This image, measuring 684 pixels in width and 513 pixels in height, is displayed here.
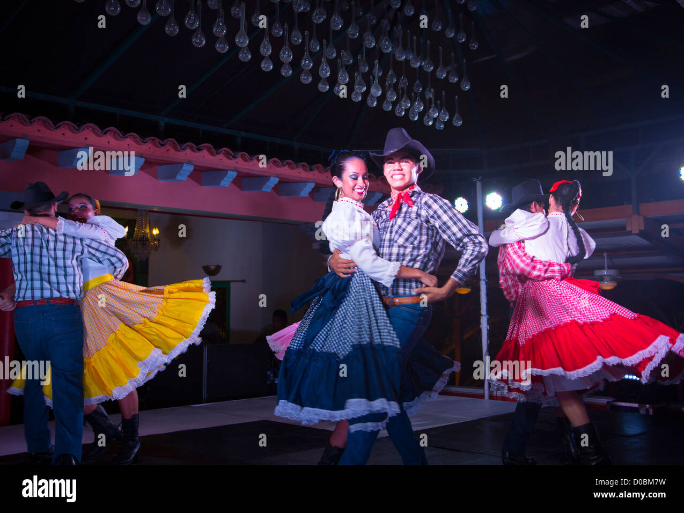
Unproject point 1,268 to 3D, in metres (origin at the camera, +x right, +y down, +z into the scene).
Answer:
(-3.19, 0.11, 5.64)

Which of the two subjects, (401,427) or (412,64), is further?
(412,64)

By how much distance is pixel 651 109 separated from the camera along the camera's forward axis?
756 centimetres

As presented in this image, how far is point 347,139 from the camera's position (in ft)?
26.6

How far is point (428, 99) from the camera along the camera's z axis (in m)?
8.00

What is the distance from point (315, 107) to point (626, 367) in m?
5.21

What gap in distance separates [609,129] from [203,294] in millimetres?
6256

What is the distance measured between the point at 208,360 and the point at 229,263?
3.93 m

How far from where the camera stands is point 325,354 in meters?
2.73

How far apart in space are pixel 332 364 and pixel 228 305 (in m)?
7.98

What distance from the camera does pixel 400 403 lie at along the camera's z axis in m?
2.91

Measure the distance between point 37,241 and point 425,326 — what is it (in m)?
2.35

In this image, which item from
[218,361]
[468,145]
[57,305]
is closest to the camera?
[57,305]

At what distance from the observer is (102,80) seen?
6.05 m

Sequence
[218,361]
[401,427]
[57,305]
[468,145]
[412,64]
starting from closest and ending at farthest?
[401,427] < [57,305] < [412,64] < [218,361] < [468,145]

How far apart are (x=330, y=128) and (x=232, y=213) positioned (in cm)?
190

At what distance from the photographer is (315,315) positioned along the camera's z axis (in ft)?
9.59

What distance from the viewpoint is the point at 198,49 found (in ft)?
20.1

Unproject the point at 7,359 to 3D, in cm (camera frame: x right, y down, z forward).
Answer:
(-297, 92, 536)

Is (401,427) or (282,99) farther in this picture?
(282,99)

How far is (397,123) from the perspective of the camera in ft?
26.9

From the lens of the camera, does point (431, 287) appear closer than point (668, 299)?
Yes

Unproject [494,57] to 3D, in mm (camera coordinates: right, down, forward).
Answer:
(1890, -2457, 7436)
